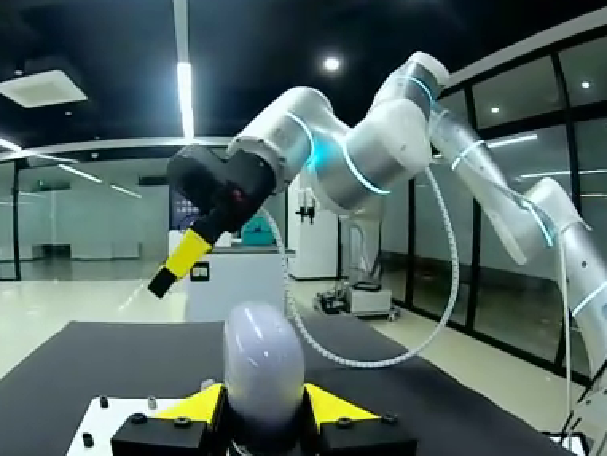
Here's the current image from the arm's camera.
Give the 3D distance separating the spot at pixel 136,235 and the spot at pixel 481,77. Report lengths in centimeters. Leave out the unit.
490.6
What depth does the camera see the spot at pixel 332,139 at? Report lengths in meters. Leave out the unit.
0.457
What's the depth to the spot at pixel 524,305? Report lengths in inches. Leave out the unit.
79.8
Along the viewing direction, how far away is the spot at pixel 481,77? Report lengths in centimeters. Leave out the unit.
253.4
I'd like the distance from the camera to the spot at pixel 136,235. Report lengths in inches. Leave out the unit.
183.5
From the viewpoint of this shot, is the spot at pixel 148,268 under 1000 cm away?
yes
